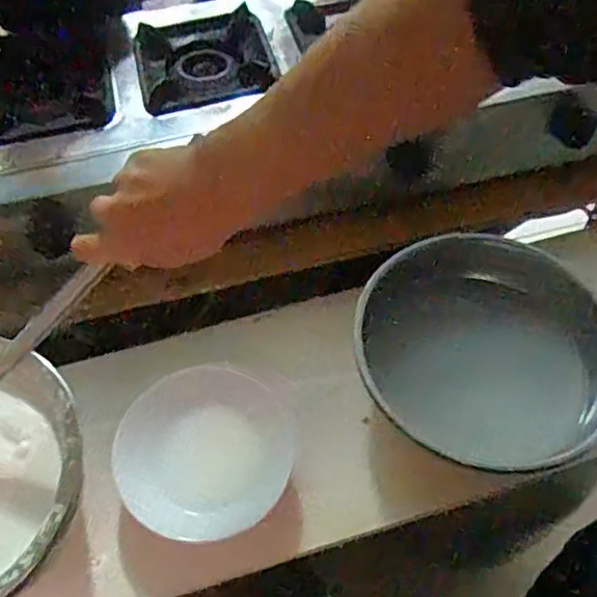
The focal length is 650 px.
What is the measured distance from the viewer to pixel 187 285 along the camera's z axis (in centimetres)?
78.0

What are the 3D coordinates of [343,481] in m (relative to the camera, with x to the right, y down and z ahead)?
(0.048, 0.196, 0.690)

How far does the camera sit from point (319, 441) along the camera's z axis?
705mm

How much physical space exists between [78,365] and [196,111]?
1.088ft

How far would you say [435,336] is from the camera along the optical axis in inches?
32.15

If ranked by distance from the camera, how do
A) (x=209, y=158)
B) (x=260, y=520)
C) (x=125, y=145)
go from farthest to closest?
1. (x=125, y=145)
2. (x=260, y=520)
3. (x=209, y=158)

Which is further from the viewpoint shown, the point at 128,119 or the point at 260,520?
the point at 128,119

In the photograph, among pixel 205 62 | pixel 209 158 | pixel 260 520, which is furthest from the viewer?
pixel 205 62

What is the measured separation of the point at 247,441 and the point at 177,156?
0.324m

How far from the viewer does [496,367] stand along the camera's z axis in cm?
80.9

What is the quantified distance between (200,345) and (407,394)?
0.271 metres

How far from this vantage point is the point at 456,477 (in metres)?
0.684

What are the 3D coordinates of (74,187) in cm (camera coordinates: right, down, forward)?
(-24.5, -12.1, 70.3)

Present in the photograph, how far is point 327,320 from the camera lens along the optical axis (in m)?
0.825

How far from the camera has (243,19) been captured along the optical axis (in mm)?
840

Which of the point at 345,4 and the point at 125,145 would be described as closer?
the point at 125,145

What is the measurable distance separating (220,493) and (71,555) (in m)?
0.159

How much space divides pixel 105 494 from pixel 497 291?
50.6 centimetres

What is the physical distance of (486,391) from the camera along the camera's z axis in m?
0.816

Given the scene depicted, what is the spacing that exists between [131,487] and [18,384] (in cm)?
15.0

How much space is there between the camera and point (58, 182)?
0.711 metres

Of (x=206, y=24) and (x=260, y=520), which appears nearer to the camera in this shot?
(x=260, y=520)

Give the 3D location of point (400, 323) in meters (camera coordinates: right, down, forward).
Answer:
(0.129, 0.032, 0.822)
